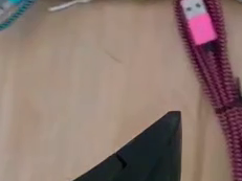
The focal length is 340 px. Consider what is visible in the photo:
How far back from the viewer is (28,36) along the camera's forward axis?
235 millimetres

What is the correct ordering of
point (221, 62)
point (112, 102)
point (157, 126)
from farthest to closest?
point (112, 102) > point (221, 62) > point (157, 126)

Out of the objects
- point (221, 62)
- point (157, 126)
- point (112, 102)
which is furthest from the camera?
point (112, 102)

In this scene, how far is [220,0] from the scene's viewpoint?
0.692ft

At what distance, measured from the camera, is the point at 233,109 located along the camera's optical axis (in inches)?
7.38

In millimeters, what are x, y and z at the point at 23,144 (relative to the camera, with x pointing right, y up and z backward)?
(-56, -32, -224)

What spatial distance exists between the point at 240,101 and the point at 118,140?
7.6 cm

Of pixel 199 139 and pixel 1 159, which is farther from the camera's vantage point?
pixel 1 159

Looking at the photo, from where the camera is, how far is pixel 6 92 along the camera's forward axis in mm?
232

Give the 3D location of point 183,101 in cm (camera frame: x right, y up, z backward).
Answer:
(3.9, -0.7, -20.7)

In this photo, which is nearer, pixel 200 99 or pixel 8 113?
pixel 200 99

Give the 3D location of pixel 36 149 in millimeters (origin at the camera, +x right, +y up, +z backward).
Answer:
(-48, -34, -222)

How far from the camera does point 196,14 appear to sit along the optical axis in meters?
0.194

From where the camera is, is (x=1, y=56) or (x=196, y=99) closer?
(x=196, y=99)

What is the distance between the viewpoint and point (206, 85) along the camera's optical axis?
0.196 metres

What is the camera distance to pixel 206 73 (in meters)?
0.195

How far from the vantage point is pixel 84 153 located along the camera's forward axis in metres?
0.215

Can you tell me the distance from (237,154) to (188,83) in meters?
0.053

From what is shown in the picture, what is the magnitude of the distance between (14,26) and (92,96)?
7.1cm

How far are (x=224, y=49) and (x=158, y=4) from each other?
56mm

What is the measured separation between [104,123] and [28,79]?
0.056 m

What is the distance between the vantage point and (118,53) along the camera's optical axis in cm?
22.1

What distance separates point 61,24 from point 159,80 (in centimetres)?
7.4
